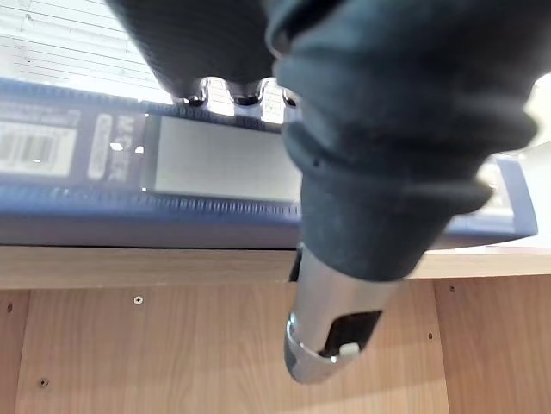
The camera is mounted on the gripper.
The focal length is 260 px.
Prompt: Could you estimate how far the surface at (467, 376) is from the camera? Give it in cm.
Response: Roughly 38.2 cm.

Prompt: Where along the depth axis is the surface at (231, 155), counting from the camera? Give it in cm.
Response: Maybe 9.6 cm.

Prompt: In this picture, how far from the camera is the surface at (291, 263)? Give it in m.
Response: Looks like 0.129 m.

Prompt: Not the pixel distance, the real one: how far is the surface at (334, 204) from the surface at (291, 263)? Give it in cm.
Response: Straight line: 7.9 cm.

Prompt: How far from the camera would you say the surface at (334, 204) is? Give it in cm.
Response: 5.6 cm.

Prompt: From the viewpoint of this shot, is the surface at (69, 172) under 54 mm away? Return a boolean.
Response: false

